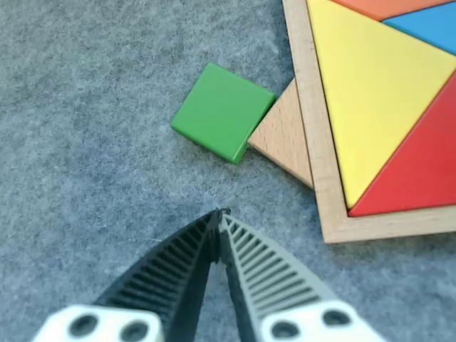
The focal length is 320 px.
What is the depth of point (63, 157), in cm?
17.7
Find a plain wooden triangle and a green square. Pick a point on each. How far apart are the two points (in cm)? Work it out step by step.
Plain wooden triangle: at (284, 135), depth: about 13.8 cm
Green square: at (222, 110), depth: about 14.5 cm
Offset in the image plane: about 2.9 cm
Depth offset = 14.5 - 13.8 = 0.7 cm
Straight-line distance = sqrt(offset in the image plane^2 + depth offset^2) = sqrt(2.9^2 + 0.7^2) = 3.0 cm
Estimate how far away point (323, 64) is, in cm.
13.7
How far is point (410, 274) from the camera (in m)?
0.125
